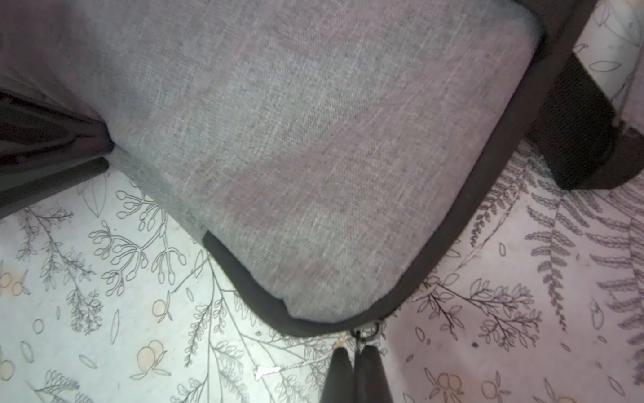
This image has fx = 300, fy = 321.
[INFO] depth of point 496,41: 9.8 centimeters
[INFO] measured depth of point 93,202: 16.8 centimeters
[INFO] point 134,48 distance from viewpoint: 11.9 centimeters
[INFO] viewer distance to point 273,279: 10.1 centimeters
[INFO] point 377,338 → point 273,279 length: 5.2 centimeters
